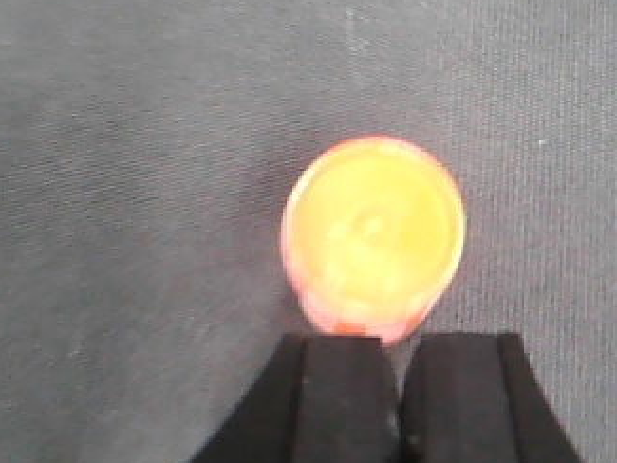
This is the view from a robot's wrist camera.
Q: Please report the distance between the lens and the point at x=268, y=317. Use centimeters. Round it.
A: Looking through the camera, the point at x=268, y=317 is about 31 cm away.
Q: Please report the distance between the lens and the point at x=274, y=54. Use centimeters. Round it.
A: Looking through the camera, the point at x=274, y=54 is about 33 cm away.
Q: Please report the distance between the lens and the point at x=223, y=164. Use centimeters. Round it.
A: Looking through the camera, the point at x=223, y=164 is about 32 cm away.
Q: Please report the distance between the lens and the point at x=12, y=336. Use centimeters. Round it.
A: Looking through the camera, the point at x=12, y=336 is about 31 cm away.
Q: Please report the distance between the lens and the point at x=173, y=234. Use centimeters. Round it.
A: Looking through the camera, the point at x=173, y=234 is about 32 cm away.
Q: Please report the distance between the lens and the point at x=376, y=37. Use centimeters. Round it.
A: Looking through the camera, the point at x=376, y=37 is about 33 cm away.
